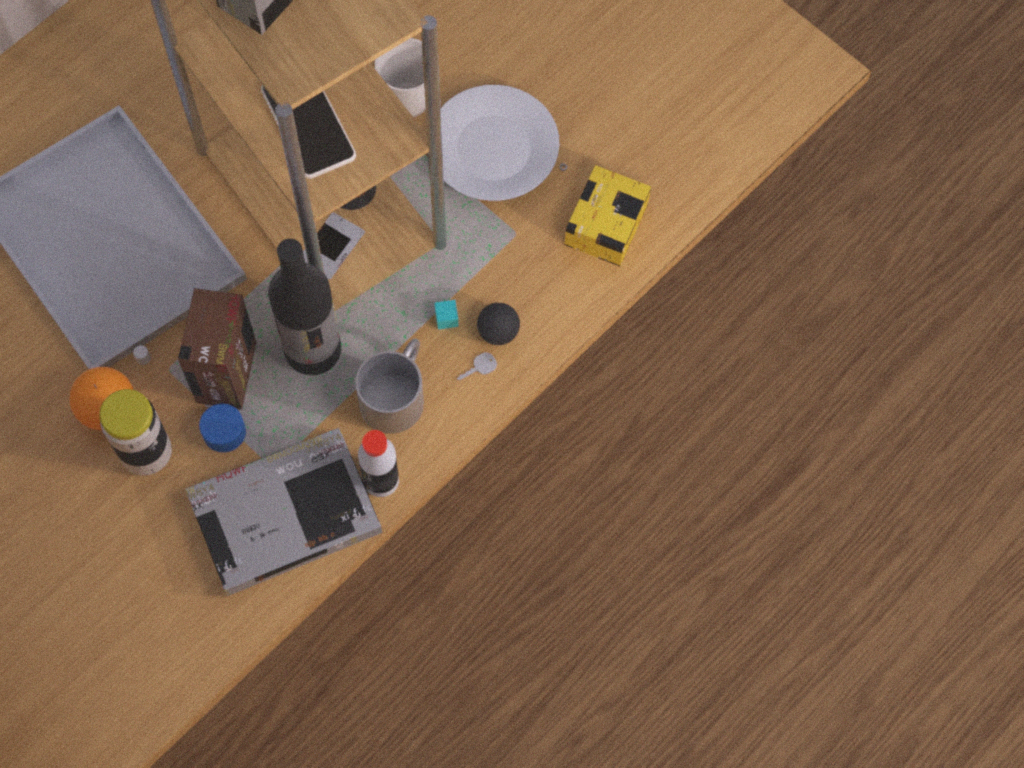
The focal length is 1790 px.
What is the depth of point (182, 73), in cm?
226.6
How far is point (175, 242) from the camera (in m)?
2.413
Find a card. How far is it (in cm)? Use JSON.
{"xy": [336, 242], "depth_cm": 240.9}
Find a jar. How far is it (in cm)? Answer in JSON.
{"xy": [135, 432], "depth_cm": 216.3}
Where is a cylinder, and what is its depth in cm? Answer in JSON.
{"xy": [222, 428], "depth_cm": 228.4}
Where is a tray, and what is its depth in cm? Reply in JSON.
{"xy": [109, 239], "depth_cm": 241.4}
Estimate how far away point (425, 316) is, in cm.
238.2
